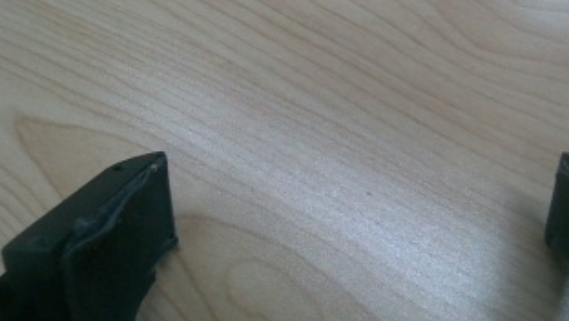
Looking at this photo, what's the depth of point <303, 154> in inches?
About 4.3 inches from the camera.
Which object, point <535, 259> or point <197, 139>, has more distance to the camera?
Point <197, 139> is the more distant one.
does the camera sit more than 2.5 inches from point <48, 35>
yes
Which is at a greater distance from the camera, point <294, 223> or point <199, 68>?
The farther one is point <199, 68>.
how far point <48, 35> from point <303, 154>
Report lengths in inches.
Roughly 3.7 inches in a straight line.
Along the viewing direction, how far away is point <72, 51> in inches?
Close to 5.2 inches.
